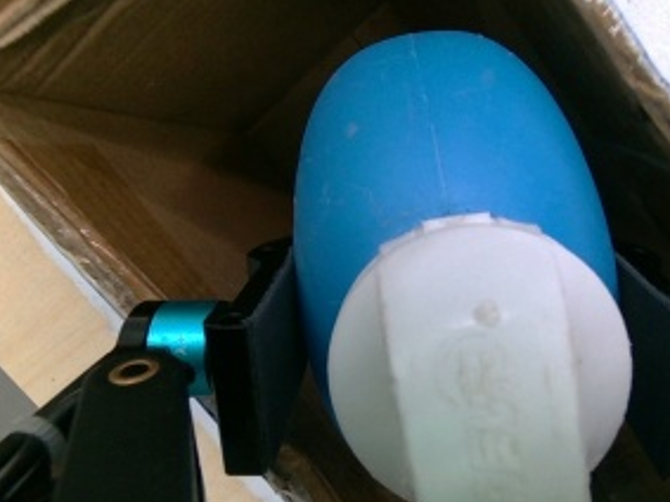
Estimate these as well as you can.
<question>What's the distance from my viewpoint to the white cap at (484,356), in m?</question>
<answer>0.054 meters</answer>
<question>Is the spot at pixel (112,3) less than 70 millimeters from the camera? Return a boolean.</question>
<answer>false</answer>
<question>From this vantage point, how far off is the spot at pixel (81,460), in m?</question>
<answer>0.059 meters</answer>
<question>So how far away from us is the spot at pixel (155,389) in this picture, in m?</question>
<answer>0.069 meters</answer>
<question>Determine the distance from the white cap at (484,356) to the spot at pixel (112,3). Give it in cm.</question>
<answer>10.0 centimeters</answer>
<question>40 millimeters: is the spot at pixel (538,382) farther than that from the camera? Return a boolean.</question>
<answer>true</answer>
